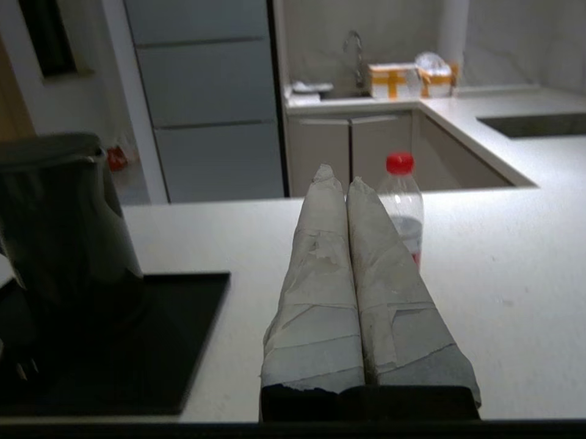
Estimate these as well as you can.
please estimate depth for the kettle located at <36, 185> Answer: ~0.395 meters
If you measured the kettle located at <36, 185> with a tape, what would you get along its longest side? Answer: ~0.249 meters
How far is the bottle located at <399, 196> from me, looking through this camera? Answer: ~0.453 meters
